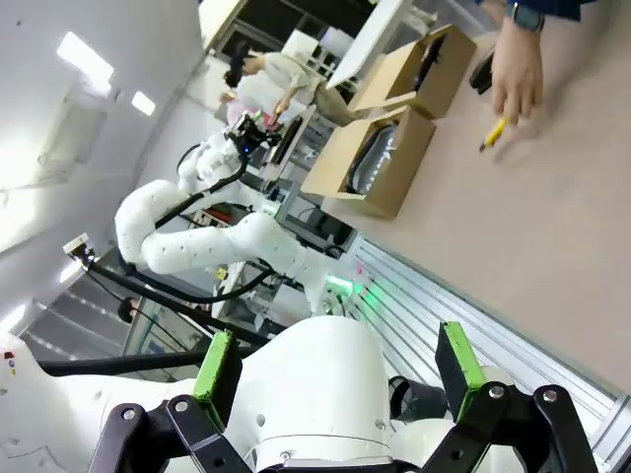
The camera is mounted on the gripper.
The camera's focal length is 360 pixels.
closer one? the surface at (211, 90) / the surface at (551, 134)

The surface at (551, 134)

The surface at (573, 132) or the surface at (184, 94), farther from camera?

The surface at (184, 94)

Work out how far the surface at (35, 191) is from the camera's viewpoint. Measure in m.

2.33 m

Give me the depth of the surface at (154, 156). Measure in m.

5.76 m

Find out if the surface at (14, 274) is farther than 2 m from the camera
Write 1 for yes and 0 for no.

1

